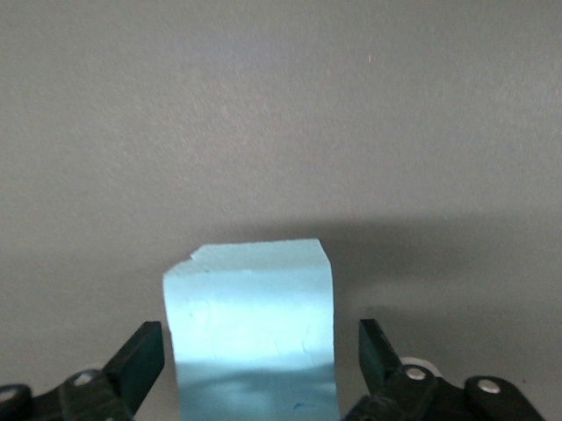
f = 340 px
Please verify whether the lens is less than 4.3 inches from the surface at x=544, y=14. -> no
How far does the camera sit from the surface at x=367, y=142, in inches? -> 6.7 inches
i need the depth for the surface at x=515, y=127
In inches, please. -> 6.6 inches
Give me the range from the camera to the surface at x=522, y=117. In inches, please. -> 6.6 inches
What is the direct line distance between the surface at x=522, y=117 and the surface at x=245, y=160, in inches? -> 5.5 inches
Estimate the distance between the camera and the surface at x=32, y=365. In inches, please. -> 7.1 inches
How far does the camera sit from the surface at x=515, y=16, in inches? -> 6.4 inches
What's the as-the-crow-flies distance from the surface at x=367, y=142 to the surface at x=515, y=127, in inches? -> 2.9 inches
